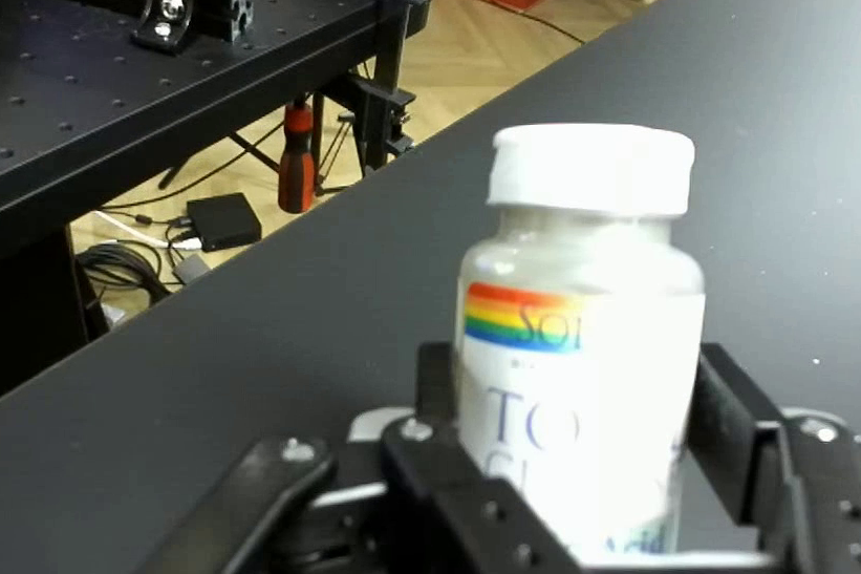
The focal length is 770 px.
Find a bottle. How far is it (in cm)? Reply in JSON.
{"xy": [582, 297], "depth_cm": 14.0}
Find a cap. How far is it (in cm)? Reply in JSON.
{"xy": [573, 166], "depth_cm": 14.2}
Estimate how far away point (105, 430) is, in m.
0.237
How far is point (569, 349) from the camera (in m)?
0.141
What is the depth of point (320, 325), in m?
0.286
